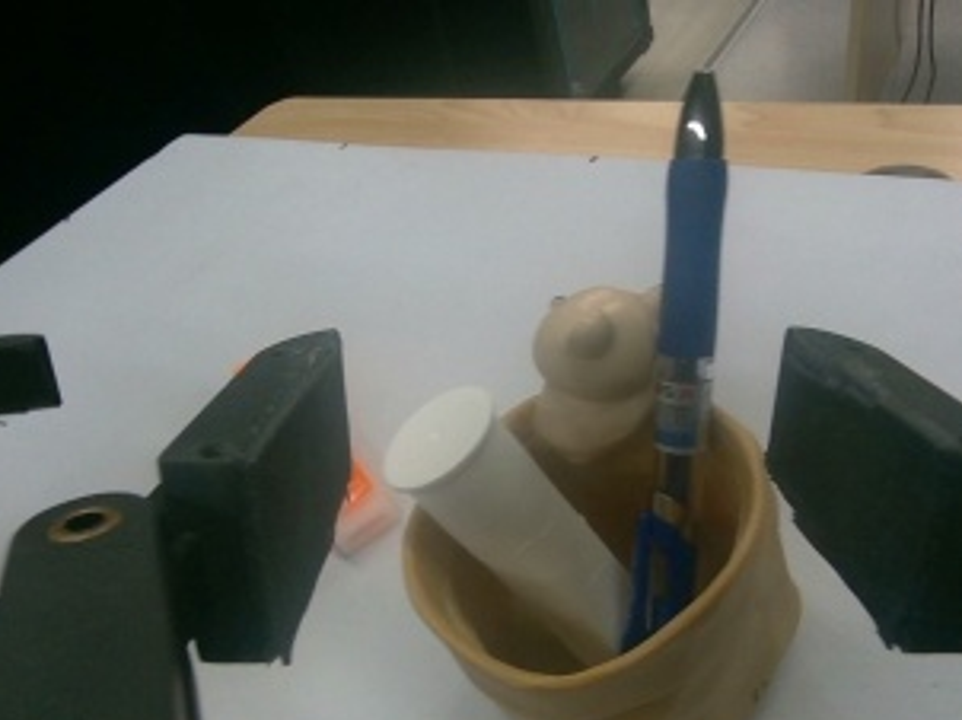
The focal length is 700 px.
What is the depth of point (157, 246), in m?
0.46
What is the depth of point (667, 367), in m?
0.14
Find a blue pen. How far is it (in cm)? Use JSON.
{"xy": [683, 383], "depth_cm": 14.1}
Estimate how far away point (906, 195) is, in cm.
30.0
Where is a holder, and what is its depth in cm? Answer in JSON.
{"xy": [660, 708], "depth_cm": 13.2}
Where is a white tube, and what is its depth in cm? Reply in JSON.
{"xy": [514, 504], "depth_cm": 13.9}
